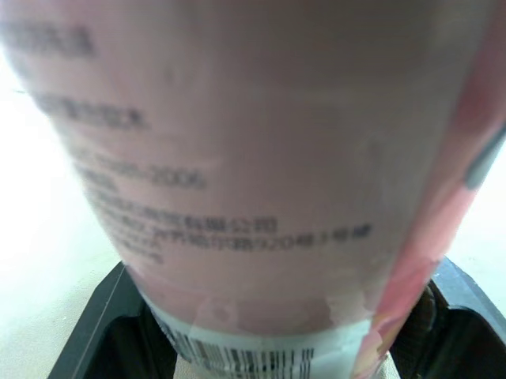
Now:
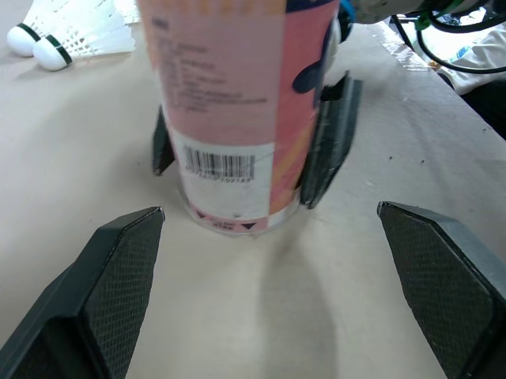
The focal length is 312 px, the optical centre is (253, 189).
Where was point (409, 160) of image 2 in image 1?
out of view
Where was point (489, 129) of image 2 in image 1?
out of view
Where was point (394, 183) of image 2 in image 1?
out of view
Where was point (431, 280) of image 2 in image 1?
on the gripper
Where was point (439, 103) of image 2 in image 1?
out of view
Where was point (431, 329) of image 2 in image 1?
on the gripper
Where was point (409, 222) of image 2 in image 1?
on the gripper
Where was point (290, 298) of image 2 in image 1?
out of view
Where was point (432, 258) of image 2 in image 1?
on the gripper
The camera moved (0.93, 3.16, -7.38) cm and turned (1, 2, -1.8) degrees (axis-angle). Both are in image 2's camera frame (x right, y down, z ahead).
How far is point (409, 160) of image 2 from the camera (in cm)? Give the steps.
Same point in image 1: out of view, so can't triangulate
Depth ≈ 17.7 cm
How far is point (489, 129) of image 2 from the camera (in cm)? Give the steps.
Same point in image 1: out of view, so can't triangulate
Depth ≈ 20.1 cm
